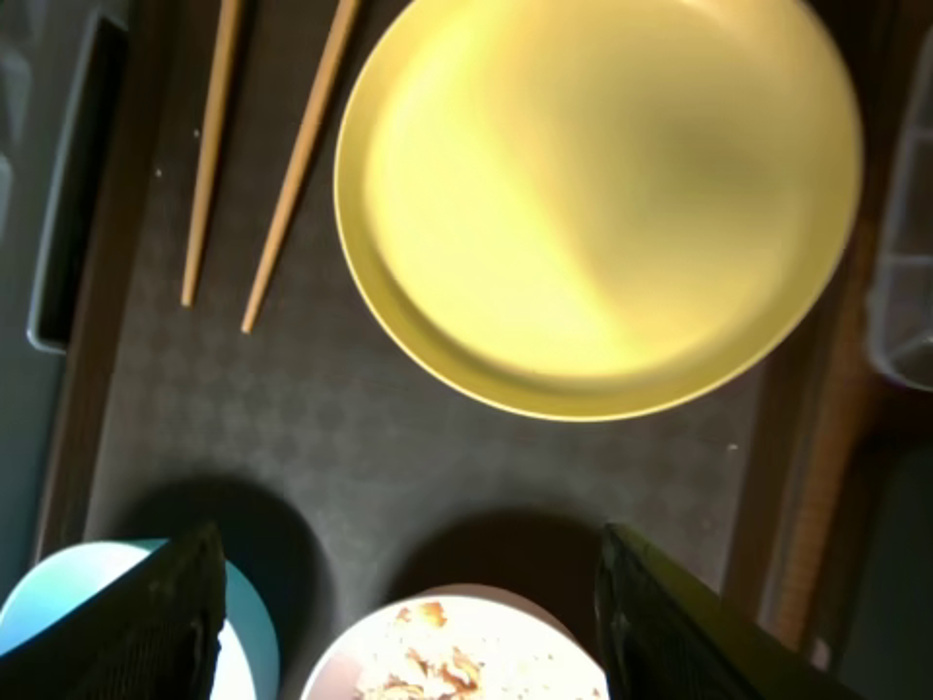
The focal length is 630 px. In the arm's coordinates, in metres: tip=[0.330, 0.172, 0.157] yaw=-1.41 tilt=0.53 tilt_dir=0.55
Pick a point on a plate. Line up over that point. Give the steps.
Plate: pixel (599, 154)
Going straight down, the gripper lands at: (494, 457)
Gap right in the picture ≈ 0.043 m
Gap up in the picture ≈ 0.119 m
Picture right, in the arm's axes = (cos(yaw), sin(yaw)) = (cos(-1.41), sin(-1.41)) = (0.160, -0.987)
Picture up, in the arm's axes = (-sin(yaw), cos(yaw)) = (0.987, 0.160)
Move = gap right × picture right + gap up × picture up = 0.043 × (0.160, -0.987) + 0.119 × (0.987, 0.160) = (0.124, -0.023) m
New position = tip + move = (0.330, 0.172) + (0.124, -0.023) = (0.454, 0.149) m
Length of the move = √(0.124² + (-0.023)²) = 0.126 m
Lined up before the move (within 0.02 m)? 0.126 ≥ 0.02, so no
